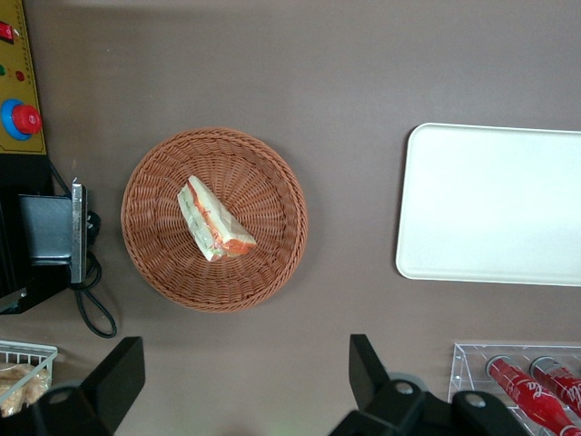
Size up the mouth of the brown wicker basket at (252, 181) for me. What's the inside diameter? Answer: 27.4 cm
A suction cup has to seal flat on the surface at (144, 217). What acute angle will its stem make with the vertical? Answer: 58°
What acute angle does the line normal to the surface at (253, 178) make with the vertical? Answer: 3°
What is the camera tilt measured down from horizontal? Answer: 81°
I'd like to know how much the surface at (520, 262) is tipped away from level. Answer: 0°
